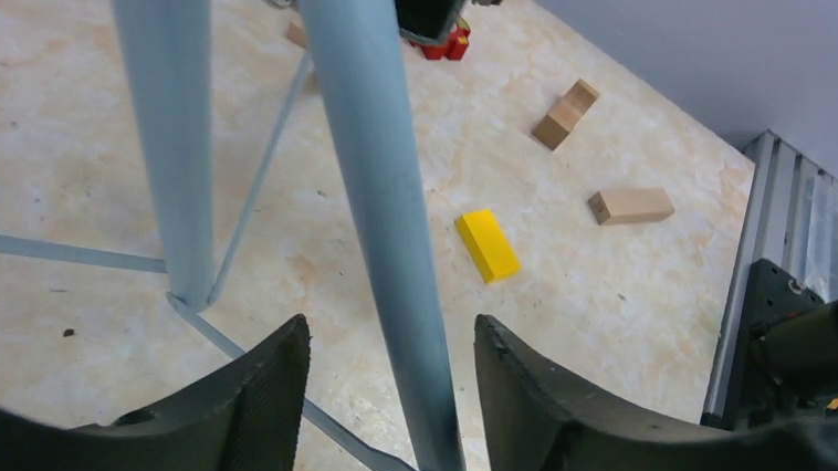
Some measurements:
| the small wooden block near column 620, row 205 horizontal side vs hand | Right. |
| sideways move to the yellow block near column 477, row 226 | Right by 5.8 cm. |
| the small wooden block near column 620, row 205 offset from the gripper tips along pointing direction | 20.6 cm. |
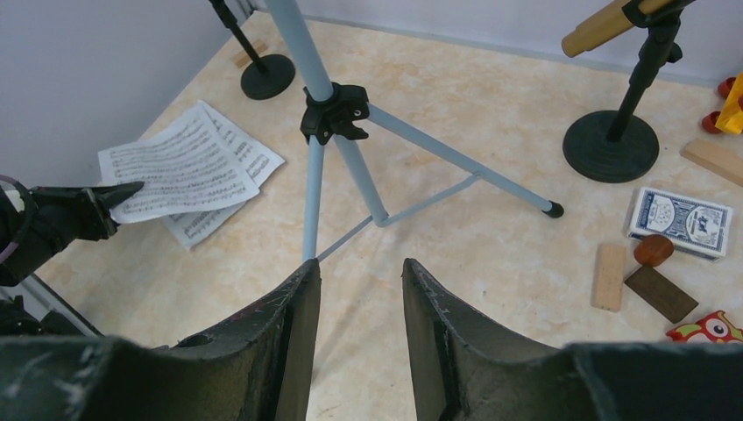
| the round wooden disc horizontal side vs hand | Right. |
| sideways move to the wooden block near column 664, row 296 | Right by 31.8 cm. |
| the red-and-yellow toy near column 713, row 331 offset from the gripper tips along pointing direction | 6.9 cm. |
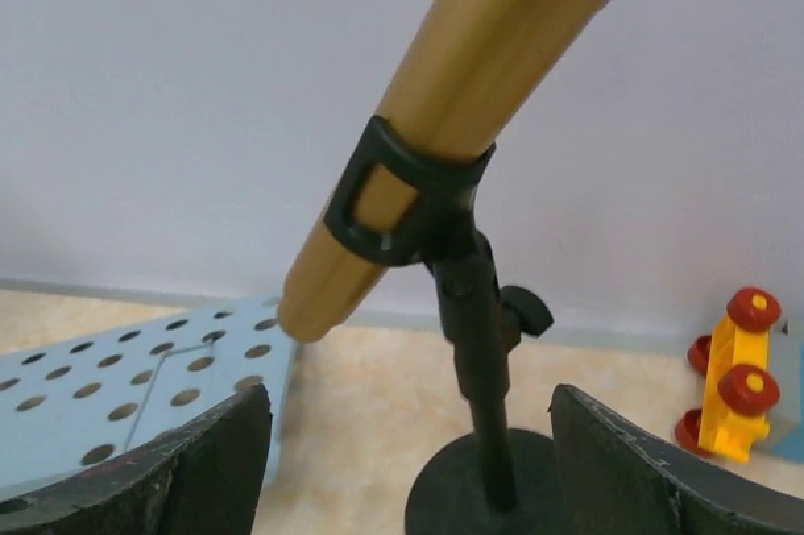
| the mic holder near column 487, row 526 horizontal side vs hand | Right. |
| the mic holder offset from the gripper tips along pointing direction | 3.1 cm. |
